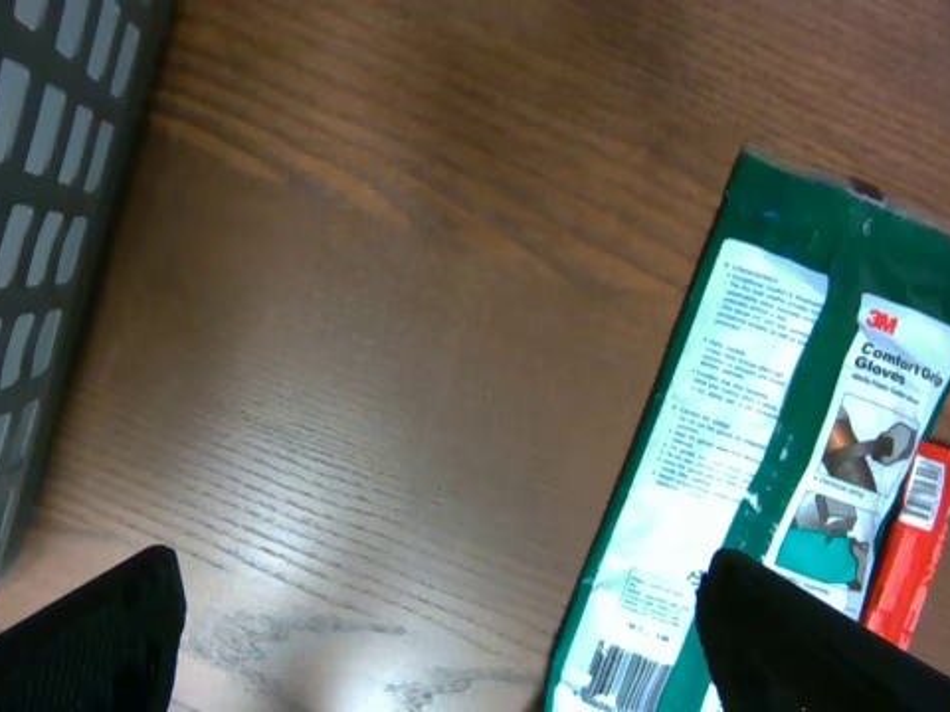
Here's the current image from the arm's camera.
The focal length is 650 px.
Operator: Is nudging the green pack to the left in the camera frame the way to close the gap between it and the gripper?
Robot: yes
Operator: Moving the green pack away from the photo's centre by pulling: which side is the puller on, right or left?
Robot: right
